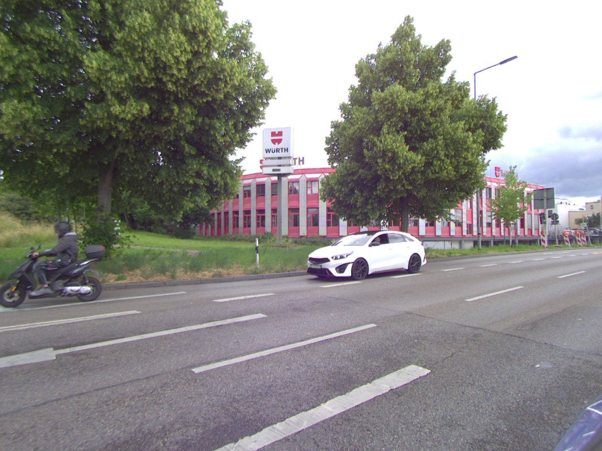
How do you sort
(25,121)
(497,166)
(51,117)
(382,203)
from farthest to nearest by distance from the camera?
(497,166), (382,203), (51,117), (25,121)

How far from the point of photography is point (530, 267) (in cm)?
1408

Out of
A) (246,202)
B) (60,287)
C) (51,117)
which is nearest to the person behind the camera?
(60,287)

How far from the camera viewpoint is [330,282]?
9992mm

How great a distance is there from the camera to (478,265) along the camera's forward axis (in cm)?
1462

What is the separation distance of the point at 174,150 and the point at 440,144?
11.5 m

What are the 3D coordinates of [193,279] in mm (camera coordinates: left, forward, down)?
(3135, 11010, 1507)

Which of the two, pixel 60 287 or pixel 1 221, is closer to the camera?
pixel 60 287

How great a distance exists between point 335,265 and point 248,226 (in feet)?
117

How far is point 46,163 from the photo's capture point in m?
11.8

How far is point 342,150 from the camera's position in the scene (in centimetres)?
2154

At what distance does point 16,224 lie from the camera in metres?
26.3

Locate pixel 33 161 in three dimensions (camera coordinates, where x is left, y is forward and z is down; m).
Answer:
(8.88, 12.42, -2.05)

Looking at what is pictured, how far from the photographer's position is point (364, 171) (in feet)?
59.3

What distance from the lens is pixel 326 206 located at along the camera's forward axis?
3965cm

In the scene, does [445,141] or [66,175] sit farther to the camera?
[445,141]

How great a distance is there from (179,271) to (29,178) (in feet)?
17.0

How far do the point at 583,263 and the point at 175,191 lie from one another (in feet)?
55.9

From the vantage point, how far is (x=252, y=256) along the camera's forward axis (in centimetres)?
1387

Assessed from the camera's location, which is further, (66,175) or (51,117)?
(66,175)

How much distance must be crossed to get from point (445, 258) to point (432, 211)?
2755 mm

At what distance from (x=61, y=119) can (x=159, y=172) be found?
2889 millimetres

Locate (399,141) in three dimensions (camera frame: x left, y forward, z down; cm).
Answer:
(-421, 1615, -346)
